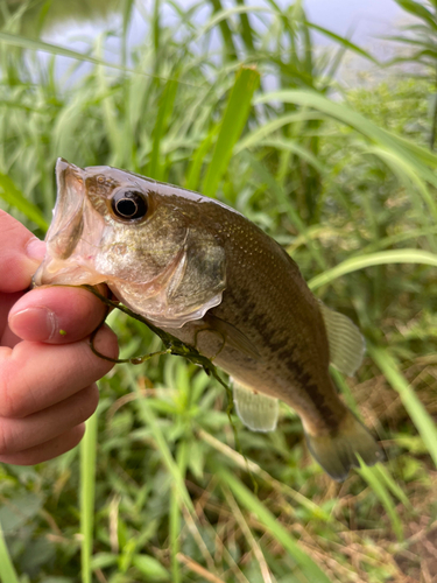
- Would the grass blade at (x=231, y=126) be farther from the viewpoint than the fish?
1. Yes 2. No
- 1
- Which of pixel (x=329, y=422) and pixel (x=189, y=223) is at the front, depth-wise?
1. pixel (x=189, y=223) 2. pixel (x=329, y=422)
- 1
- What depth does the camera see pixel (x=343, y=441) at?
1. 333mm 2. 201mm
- 2
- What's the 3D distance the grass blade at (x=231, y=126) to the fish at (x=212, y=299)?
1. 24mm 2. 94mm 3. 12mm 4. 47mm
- 2
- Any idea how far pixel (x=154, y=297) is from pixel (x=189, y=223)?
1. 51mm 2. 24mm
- 2
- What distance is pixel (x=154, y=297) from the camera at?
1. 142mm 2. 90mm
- 1
